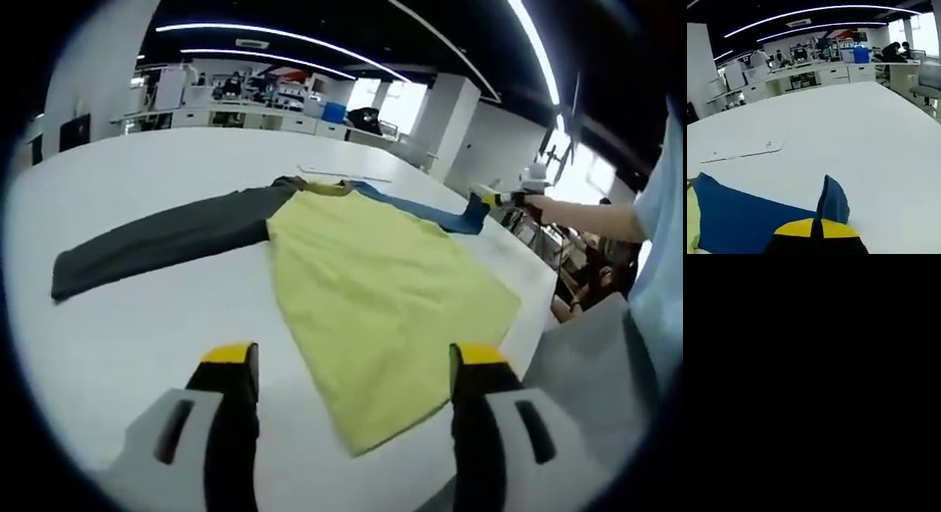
Which one's further back, the blue sleeve at (x=753, y=227) or the white table at (x=903, y=140)? The white table
Is the surface at (x=934, y=231) in front of the surface at (x=837, y=231), as seen from the camera? Nope
From the camera, how far is the surface at (x=895, y=153)? 28.0 cm
How far apart, point to point, are the surface at (x=769, y=51) and the white table at (x=903, y=140)? 632.6 cm
How far does the camera sit from the surface at (x=845, y=70)? 201.7 cm
I'm wondering how far the blue sleeve at (x=753, y=227) is from the surface at (x=837, y=231). 17.0 cm
